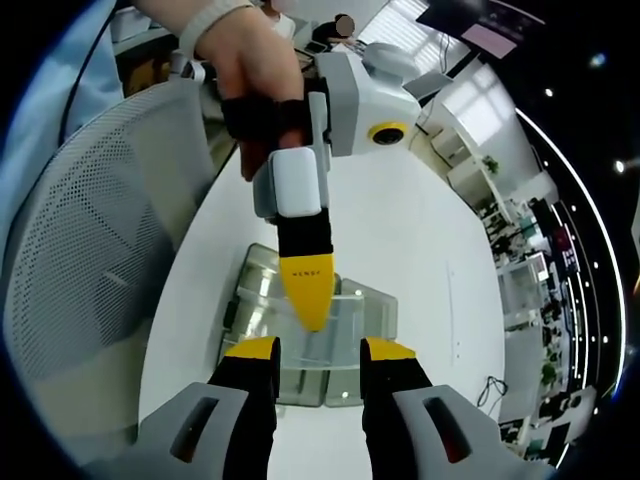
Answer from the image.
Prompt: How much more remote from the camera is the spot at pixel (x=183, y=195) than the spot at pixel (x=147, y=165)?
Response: 71mm

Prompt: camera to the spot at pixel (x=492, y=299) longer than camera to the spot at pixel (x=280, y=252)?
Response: yes

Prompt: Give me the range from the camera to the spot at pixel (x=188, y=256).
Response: 217mm

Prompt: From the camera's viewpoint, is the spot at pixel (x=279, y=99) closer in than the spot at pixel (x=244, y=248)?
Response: yes

